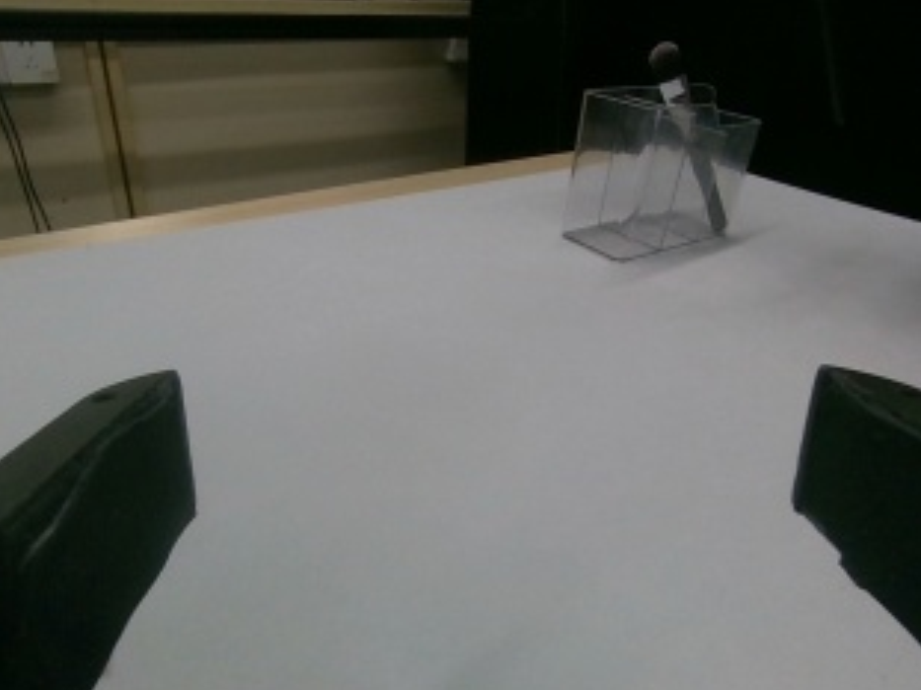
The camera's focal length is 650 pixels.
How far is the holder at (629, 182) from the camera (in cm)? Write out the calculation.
Real size ≈ 9.6 cm
Edge pixels: (648, 253), (672, 107)
Size in the image = √((672 − 648)² + (253 − 107)²) = 148 px
Depth = focal length × real size / size in the image = 650 × 9.6 / 148 = 42.2 cm
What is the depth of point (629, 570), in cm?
21.1
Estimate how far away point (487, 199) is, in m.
0.528
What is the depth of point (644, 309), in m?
0.375
